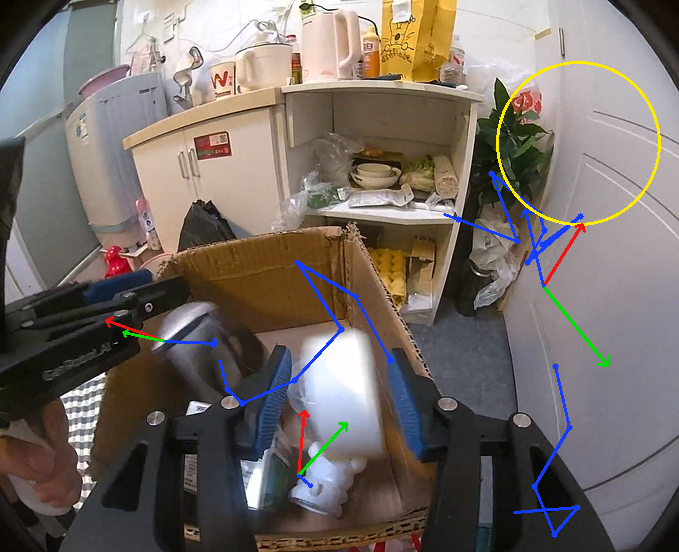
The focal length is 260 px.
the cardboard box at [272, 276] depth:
30.6 cm
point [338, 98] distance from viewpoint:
80.8 cm
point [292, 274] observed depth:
30.9 cm
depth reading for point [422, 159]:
87.9 cm
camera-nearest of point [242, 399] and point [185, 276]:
Point [242, 399]
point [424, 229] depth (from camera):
107.2 cm
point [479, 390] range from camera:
75.1 cm
